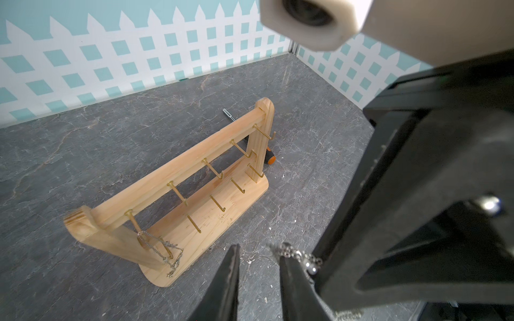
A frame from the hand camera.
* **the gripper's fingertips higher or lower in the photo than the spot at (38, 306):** Higher.
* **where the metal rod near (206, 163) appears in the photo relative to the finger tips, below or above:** Above.
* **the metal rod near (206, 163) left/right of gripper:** Left.
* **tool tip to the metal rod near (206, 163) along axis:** 11.1 cm.
